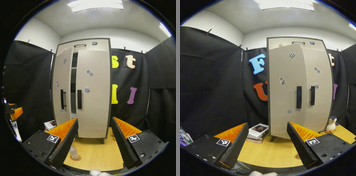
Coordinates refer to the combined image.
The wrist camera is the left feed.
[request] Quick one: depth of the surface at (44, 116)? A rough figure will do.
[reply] Approx. 108 centimetres
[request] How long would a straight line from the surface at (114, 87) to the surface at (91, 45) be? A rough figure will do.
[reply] Approx. 73 centimetres
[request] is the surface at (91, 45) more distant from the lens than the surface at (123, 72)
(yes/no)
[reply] No
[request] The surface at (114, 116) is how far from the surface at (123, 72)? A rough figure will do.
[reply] Approx. 77 centimetres
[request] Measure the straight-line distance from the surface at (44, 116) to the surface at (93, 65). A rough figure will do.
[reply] Approx. 127 centimetres
